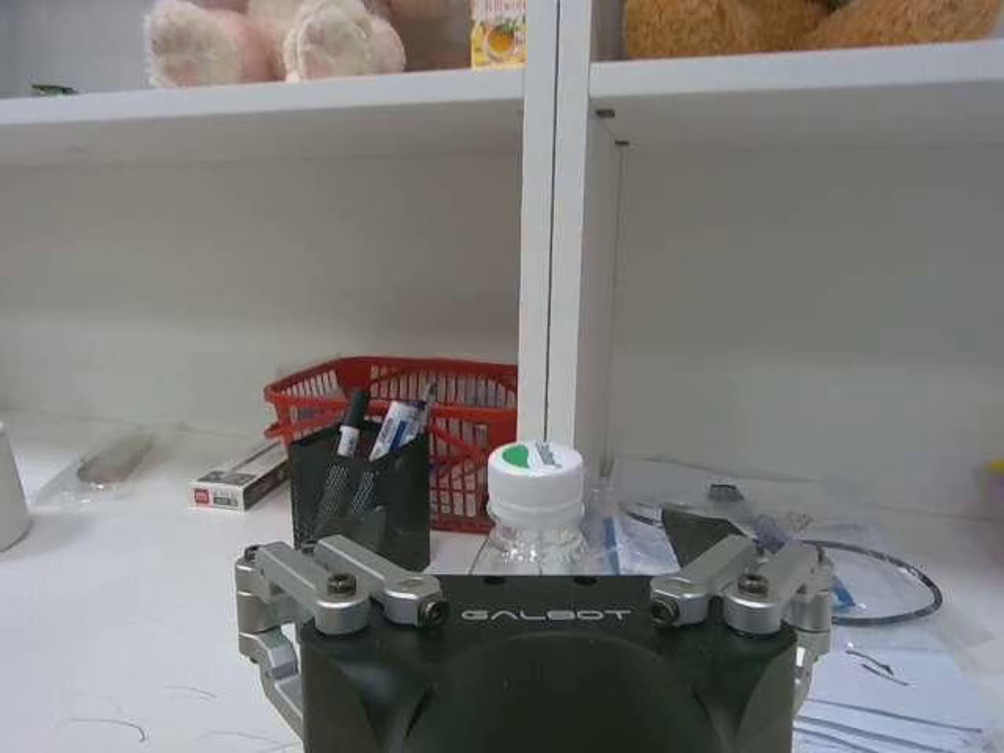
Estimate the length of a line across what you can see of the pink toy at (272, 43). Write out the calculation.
Physical size ≈ 17.8 cm
Endpoints: (146, 43), (400, 43)
Size in the image = 400 − 146 = 254 px
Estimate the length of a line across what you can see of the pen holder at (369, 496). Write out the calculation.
Physical size ≈ 9.6 cm
Endpoints: (292, 496), (429, 496)
Size in the image = 429 − 292 = 137 px
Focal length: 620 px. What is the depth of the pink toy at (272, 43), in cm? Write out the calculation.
Distance = focal length × physical size ÷ size in the image = 620 × 17.8 ÷ 254 = 43.4 cm
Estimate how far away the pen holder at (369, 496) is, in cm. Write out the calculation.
Distance = focal length × physical size ÷ size in the image = 620 × 9.6 ÷ 137 = 43.4 cm
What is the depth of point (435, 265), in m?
0.648
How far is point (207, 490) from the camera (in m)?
0.566
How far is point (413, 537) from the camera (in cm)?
44.6
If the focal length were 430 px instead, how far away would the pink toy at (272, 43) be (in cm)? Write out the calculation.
Distance = focal length × physical size ÷ size in the image = 430 × 17.8 ÷ 254 = 30.1 cm
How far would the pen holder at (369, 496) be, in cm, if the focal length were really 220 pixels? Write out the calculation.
Distance = focal length × physical size ÷ size in the image = 220 × 9.6 ÷ 137 = 15.4 cm
